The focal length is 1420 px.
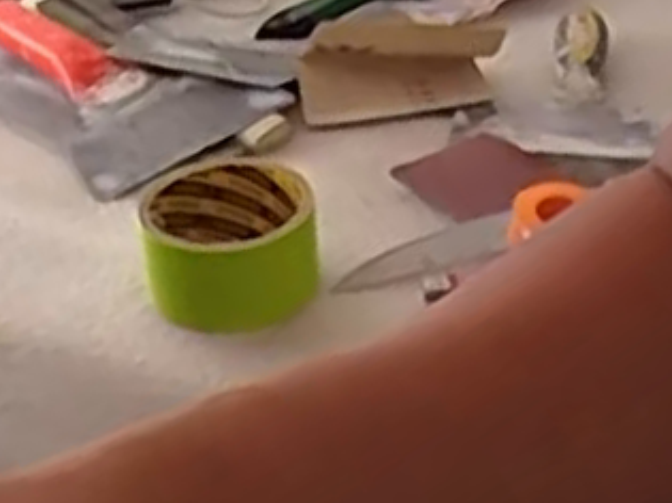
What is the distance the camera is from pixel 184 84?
89.4 centimetres

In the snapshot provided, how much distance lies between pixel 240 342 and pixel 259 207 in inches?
3.16

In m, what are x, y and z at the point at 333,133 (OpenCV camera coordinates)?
(-0.001, -0.073, 0.871)

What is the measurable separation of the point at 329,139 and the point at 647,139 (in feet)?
0.623

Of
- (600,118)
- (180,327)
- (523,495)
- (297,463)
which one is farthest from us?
(600,118)

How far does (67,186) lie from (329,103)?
0.176 metres

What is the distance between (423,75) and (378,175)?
110 mm

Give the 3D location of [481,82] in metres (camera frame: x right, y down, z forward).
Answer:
(0.093, -0.109, 0.905)

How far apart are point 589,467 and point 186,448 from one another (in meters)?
0.121

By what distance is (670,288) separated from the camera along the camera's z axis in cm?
38.9

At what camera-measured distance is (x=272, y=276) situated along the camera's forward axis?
0.684m

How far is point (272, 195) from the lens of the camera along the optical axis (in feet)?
2.406

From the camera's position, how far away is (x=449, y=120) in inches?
34.62

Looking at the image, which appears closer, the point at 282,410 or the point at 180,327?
the point at 282,410

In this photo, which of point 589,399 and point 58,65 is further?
point 58,65

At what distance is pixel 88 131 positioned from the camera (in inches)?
33.91

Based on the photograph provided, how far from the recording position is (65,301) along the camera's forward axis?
2.412 feet

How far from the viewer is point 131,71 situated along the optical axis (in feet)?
2.948

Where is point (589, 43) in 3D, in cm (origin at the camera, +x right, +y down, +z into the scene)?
(16.6, -13.6, 92.4)

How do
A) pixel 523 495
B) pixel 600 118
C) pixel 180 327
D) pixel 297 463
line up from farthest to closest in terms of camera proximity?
pixel 600 118 > pixel 180 327 > pixel 523 495 > pixel 297 463

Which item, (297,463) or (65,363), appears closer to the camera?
(297,463)

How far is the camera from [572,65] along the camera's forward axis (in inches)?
35.77

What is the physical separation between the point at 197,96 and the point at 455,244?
23.0cm
